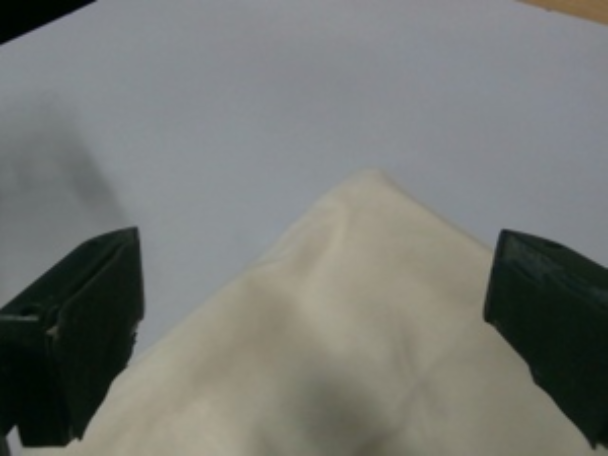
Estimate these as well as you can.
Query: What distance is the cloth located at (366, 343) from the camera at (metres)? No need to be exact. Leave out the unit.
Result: 0.17
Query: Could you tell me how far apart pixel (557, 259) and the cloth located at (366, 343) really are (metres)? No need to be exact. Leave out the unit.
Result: 0.10
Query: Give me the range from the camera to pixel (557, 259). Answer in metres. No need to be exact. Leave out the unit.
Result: 0.08
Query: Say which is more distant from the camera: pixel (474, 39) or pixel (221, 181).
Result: pixel (474, 39)
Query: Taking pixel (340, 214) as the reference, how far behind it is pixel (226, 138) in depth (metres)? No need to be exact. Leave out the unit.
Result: 0.05
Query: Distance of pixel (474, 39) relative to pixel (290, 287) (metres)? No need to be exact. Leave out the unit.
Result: 0.22
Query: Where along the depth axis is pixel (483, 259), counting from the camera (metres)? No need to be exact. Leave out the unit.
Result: 0.19
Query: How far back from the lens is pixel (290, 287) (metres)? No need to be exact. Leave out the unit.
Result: 0.19
